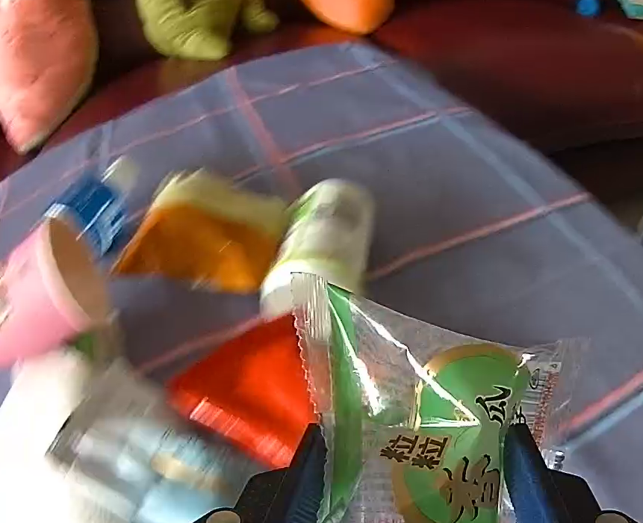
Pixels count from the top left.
Seen from the camera, the surface at [491, 207] lies at a depth of 33.8 cm.
Checking the surface at [114, 184] against the surface at [119, 400], the one with less depth is the surface at [119, 400].
The vector from the surface at [604, 331] to the surface at [119, 400] has a length of 28.9 cm.
The distance separating the surface at [178, 412] and the surface at [40, 146] is roughly 82.4 cm.
Seen from the camera, the surface at [40, 146] lies further off than the surface at [178, 412] by about 57.0 cm.
The surface at [617, 166] appears at a camera distance of 79.0 cm.
Measured from the camera, the surface at [604, 331] is 24.7 cm away.
